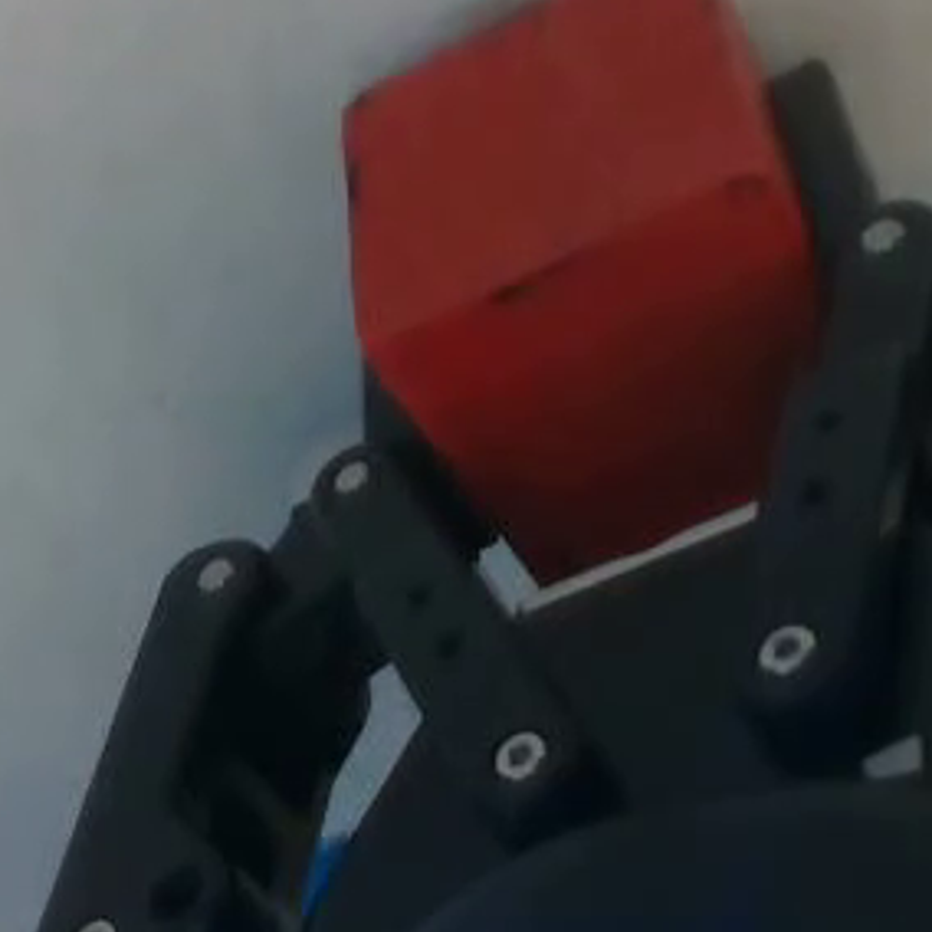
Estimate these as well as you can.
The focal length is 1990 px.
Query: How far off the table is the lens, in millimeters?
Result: 231 mm
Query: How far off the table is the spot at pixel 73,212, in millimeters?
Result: 0 mm
